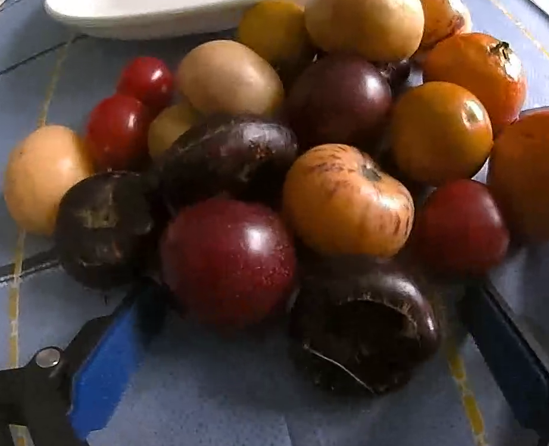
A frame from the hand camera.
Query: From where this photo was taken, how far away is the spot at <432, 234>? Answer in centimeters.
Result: 10.1
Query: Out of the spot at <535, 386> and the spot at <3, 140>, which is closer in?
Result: spot at <535, 386>
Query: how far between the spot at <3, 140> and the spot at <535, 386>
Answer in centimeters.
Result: 25.4
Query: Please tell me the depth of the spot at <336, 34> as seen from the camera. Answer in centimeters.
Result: 11.8
